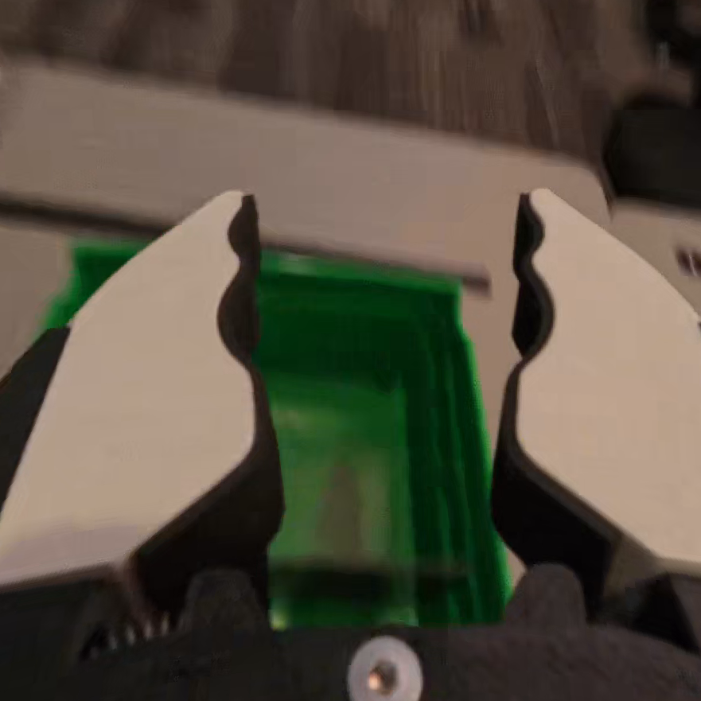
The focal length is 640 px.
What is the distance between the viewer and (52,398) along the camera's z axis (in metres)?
0.086

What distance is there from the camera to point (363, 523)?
394 millimetres

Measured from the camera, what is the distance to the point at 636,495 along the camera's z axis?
0.070 meters

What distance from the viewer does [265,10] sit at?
1.863 m

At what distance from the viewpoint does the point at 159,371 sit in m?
0.088

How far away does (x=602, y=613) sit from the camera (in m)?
0.072

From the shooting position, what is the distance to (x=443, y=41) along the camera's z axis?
1916 millimetres
